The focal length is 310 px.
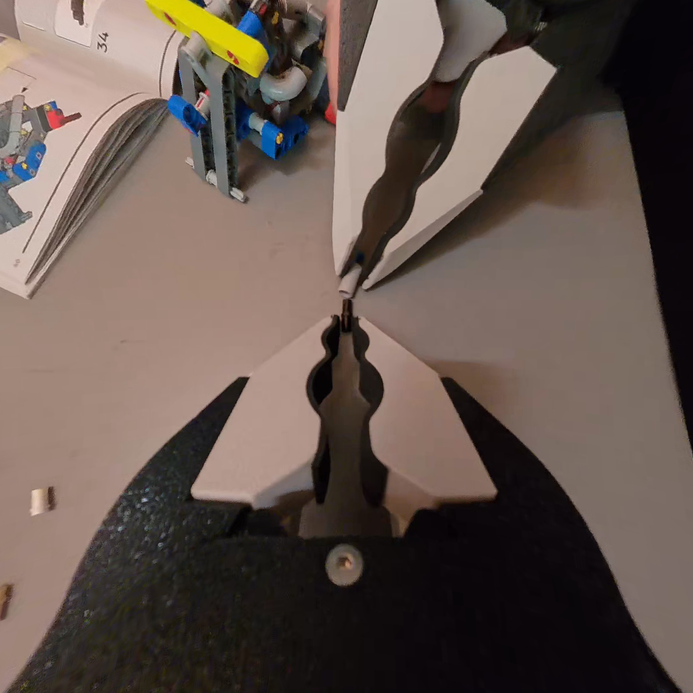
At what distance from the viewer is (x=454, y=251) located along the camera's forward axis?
0.17m

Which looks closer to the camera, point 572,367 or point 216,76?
point 216,76

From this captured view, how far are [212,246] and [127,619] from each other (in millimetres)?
156

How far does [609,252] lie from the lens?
0.17m

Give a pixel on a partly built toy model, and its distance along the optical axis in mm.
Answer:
[234,84], 141 mm

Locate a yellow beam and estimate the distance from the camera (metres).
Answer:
(206, 28), 0.119 metres

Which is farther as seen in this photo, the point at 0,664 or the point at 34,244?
the point at 34,244

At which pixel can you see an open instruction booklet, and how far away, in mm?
(59, 124), 160 mm

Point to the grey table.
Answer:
(139, 343)

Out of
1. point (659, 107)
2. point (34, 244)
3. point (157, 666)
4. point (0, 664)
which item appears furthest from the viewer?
point (659, 107)

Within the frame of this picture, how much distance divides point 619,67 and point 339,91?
0.20 meters

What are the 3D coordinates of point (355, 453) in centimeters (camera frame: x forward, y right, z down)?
(13.9, 0.4, 4.8)

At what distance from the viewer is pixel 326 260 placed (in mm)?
164

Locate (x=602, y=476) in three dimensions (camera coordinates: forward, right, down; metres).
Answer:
(0.138, 0.115, 0.059)

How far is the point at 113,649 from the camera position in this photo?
0.04m

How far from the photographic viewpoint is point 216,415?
83 millimetres

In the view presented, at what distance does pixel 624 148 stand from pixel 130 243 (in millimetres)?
288

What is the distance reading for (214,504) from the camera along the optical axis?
62 mm

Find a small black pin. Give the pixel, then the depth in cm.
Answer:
(346, 309), 15.3 cm

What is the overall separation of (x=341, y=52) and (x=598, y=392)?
0.18 m

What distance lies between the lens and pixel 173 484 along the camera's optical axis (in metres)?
0.07

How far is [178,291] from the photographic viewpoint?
15.7 centimetres
